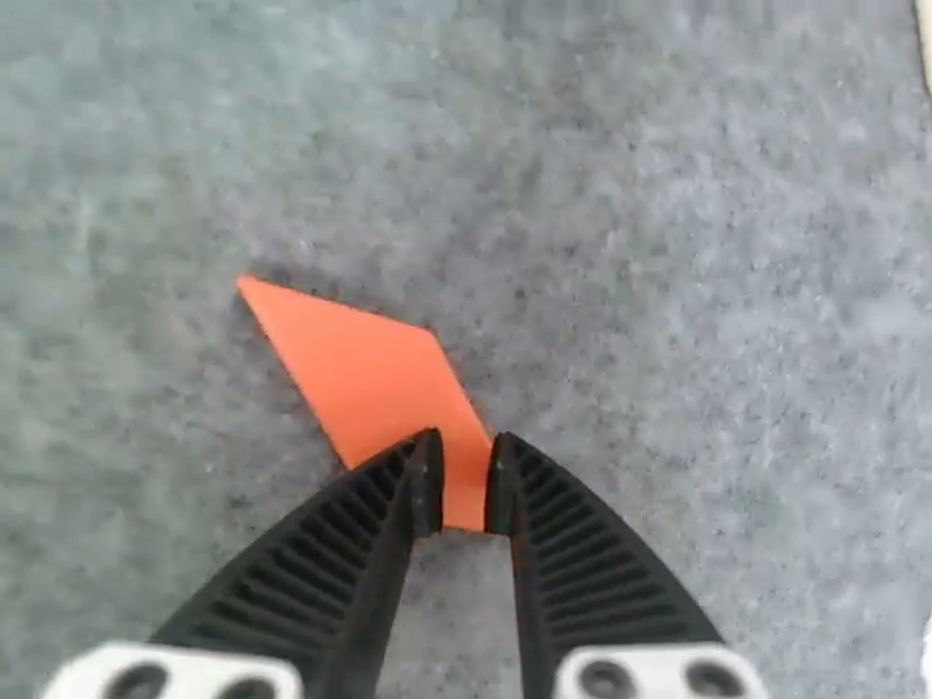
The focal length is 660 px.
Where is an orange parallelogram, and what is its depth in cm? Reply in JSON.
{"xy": [373, 382], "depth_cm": 13.1}
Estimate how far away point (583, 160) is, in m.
0.148
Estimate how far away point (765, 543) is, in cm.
17.2
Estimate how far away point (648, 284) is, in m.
0.156
